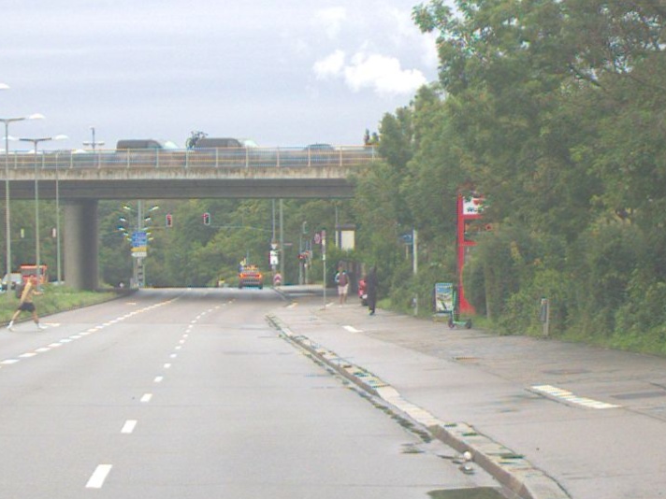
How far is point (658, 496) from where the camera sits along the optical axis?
73.1 ft

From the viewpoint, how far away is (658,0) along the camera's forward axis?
5766 cm

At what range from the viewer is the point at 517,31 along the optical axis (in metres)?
64.6

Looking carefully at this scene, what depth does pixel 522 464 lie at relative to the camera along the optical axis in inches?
1011
